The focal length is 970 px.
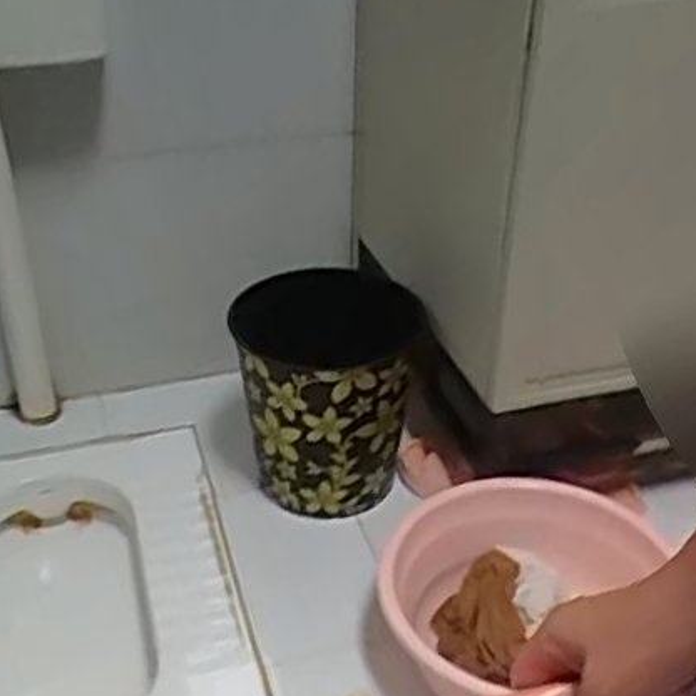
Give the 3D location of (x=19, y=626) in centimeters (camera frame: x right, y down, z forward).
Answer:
(-48.0, 40.7, 139.2)

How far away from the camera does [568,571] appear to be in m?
1.16

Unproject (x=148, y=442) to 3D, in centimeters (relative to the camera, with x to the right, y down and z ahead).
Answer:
(-28.4, 13.4, 136.4)

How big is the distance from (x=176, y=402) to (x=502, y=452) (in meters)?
0.51

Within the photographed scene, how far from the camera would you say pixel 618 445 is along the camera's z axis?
118.7 centimetres

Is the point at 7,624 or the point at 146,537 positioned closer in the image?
the point at 146,537

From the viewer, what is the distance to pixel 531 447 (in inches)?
45.14

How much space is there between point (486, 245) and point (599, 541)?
1.288 ft

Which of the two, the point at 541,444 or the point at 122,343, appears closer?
the point at 541,444

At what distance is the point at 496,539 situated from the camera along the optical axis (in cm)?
113.3

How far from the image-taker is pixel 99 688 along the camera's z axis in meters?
1.53

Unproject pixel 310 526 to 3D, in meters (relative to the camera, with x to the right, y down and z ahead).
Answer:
(-0.049, 0.230, 1.242)

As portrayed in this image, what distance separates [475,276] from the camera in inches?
48.94

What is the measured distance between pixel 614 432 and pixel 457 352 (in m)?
0.23

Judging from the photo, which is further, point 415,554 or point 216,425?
point 216,425

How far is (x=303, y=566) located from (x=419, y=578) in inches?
7.75

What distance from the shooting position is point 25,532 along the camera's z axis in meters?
1.31

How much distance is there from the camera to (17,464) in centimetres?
132.5

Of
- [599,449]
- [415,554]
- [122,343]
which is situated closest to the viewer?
[415,554]

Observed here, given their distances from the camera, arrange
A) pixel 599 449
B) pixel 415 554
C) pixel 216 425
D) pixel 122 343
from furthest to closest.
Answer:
pixel 122 343 → pixel 216 425 → pixel 599 449 → pixel 415 554

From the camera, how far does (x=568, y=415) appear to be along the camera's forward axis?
1.13 meters

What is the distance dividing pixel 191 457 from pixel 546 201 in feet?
2.15

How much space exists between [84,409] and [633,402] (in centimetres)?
76.6
